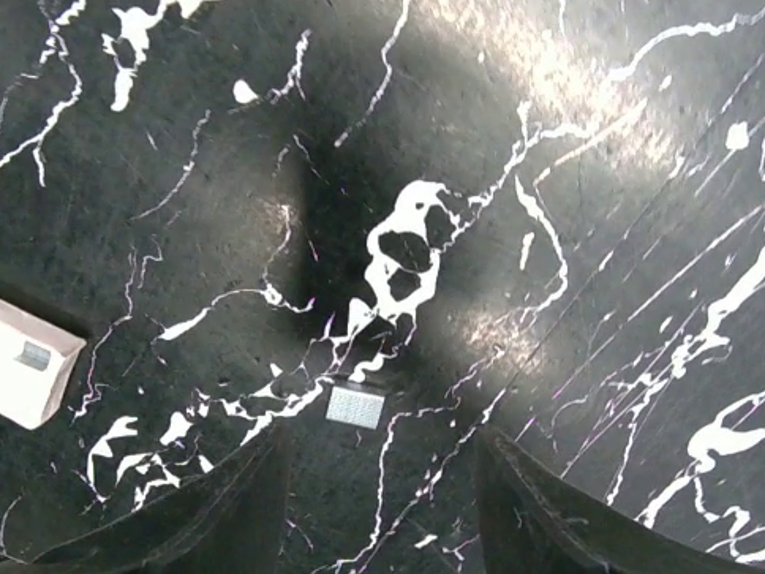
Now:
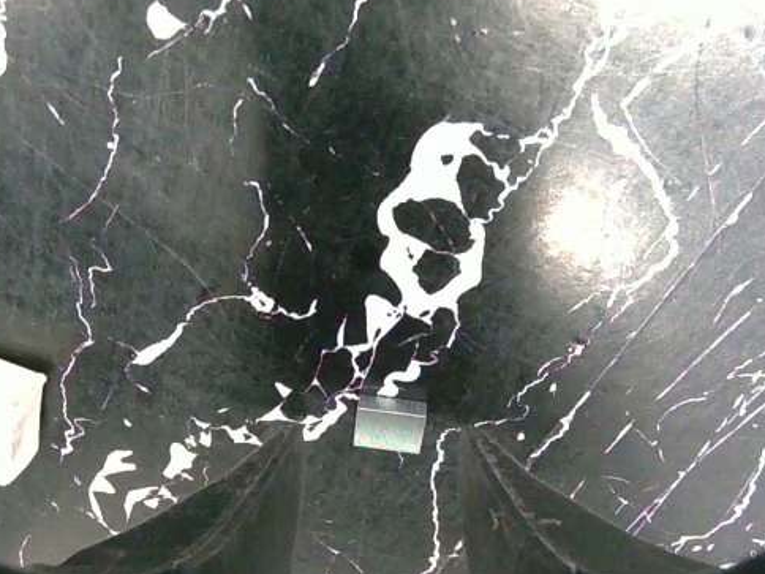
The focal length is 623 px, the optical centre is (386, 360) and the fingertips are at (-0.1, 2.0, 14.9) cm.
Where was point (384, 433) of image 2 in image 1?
[350, 412]
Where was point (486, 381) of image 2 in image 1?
[430, 374]
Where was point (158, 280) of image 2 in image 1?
[196, 272]
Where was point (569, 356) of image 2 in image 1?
[492, 359]
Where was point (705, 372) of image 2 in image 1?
[585, 379]
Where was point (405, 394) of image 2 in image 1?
[369, 381]
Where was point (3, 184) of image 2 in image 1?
[97, 186]
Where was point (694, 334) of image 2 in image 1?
[578, 348]
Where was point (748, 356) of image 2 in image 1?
[614, 369]
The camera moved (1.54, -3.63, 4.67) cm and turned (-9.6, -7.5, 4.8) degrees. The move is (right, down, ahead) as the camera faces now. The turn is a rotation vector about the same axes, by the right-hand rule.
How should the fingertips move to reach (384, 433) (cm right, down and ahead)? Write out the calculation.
In image 1: (350, 412)
Lens distortion: small
Corrected for the turn = (350, 412) rotated by (9.6, 7.5, -4.8) degrees = (432, 307)
Disparity in y = 307 − 433 = -126 px
Pixels from centre = 307 − 360 = -53 px
Depth = (focal length × move down − pixels from centre × move ahead) ÷ disparity = (623 × (-3.63) − (-53) × 4.67) ÷ (-126) = (-2261.49 − (-247.51)) ÷ (-126) = -2013.98 ÷ (-126) = 16.0 cm
Right of the camera = (x − centre x) × depth ÷ focal length = (384 − 386) × 16.0 ÷ 623 = -0.1 cm
Down from the camera = (y − centre y) × depth ÷ focal length = (433 − 360) × 16.0 ÷ 623 = 1.9 cm
From the fingertips = (right, down, depth) − fingertips = (-0.1, 1.9, 16.0) − (-0.1, 2.0, 14.9) = (0.0, -0.1, 1.1) cm
Between the fingers? maybe
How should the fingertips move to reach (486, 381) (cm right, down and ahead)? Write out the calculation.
In image 1: (430, 374)
Lens distortion: small
Corrected for the turn = (430, 374) rotated by (9.6, 7.5, -4.8) degrees = (511, 261)
Disparity in y = 261 − 381 = -120 px
Pixels from centre = 261 − 360 = -99 px
Depth = (focal length × move down − pixels from centre × move ahead) ÷ disparity = (623 × (-3.63) − (-99) × 4.67) ÷ (-120) = (-2261.49 − (-462.33)) ÷ (-120) = -1799.16 ÷ (-120) = 15.0 cm
Right of the camera = (x − centre x) × depth ÷ focal length = (486 − 386) × 15.0 ÷ 623 = 2.4 cm
Down from the camera = (y − centre y) × depth ÷ focal length = (381 − 360) × 15.0 ÷ 623 = 0.5 cm
From the fingertips = (right, down, depth) − fingertips = (2.4, 0.5, 15.0) − (-0.1, 2.0, 14.9) = (2.5, -1.5, 0.1) cm
Between the fingers? maybe
